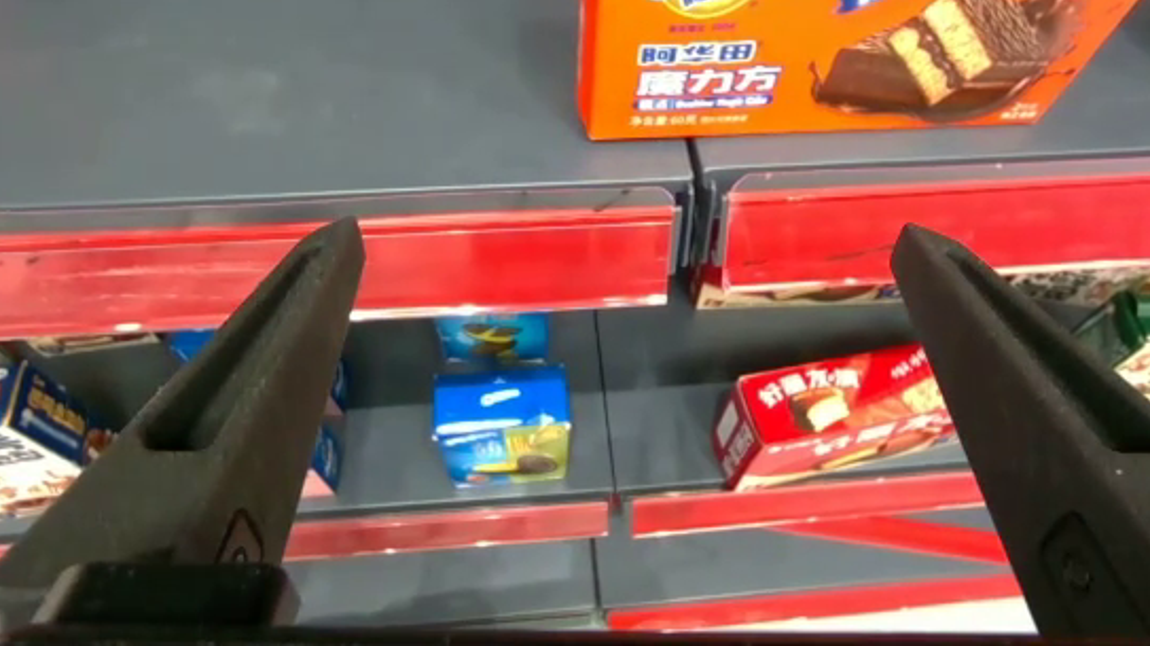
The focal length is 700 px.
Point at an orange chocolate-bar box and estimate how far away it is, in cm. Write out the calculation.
Pixel: (865, 11)
Opposite edges: (583, 11), (1127, 11)
Span in pixels = 1127 − 583 = 544 px
Physical span ≈ 17.9 cm
Depth = focal length × physical span / span in pixels = 700 × 17.9 / 544 = 23.0 cm
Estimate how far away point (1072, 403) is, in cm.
8.7
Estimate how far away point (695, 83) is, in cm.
24.0
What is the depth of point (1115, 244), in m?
0.276
